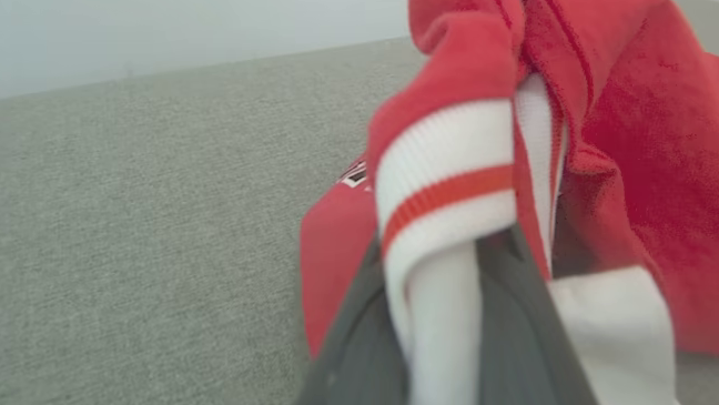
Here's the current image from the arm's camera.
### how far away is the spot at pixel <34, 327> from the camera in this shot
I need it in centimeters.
approximately 18.2 centimeters

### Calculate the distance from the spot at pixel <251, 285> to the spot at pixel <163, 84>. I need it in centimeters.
approximately 16.5 centimeters

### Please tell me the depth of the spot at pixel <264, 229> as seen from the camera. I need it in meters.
approximately 0.218 meters

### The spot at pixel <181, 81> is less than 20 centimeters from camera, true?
nope

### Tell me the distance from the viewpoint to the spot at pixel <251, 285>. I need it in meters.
approximately 0.197 meters

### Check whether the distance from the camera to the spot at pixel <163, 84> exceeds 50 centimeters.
nope

